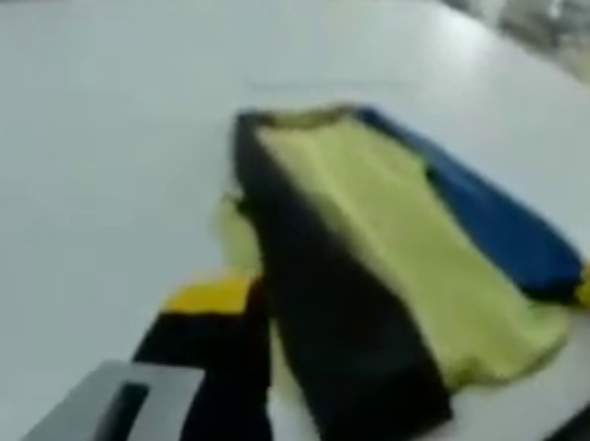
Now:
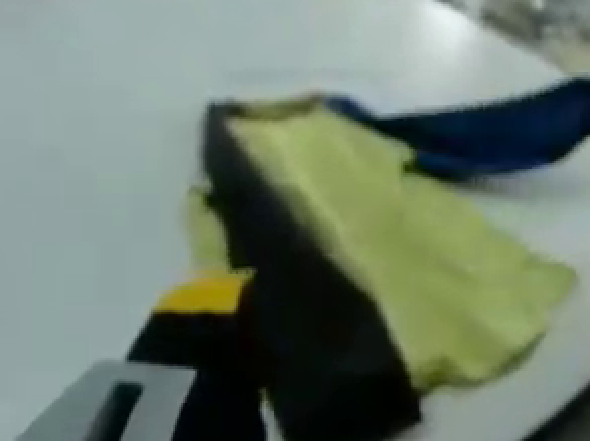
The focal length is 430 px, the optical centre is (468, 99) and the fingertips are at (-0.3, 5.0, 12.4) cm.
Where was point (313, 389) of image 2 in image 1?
[342, 389]
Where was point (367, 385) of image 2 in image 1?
[393, 384]
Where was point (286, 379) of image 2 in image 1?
[316, 379]
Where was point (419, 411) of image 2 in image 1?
[450, 409]
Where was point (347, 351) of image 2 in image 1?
[370, 351]
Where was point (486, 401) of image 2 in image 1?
[513, 400]
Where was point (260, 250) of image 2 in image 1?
[293, 257]
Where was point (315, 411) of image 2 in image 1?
[346, 410]
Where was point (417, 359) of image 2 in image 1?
[449, 359]
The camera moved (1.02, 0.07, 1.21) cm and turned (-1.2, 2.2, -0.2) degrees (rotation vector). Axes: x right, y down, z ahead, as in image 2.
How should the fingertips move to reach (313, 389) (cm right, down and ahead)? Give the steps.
Match in image 1: (342, 389)
Lens distortion: too large to triangulate
Estimated depth ≈ 19.9 cm
Right of the camera ≈ -9.2 cm
Down from the camera ≈ 17.1 cm
Offset = (right, down, depth) - fingertips = (-9.2, 17.1, 19.9) - (-0.3, 5.0, 12.4) = (-8.9, 12.1, 7.5) cm
Is that point where the fingertips would close? no
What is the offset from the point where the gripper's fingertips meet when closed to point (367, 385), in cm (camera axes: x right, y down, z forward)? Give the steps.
Match in image 1: (393, 384)
Lens distortion: too large to triangulate
Estimated depth ≈ 21.0 cm
Right of the camera ≈ -6.0 cm
Down from the camera ≈ 17.0 cm
Offset = (right, down, depth) - fingertips = (-6.0, 17.0, 21.0) - (-0.3, 5.0, 12.4) = (-5.7, 12.0, 8.6) cm
Is that point where the fingertips would close? no
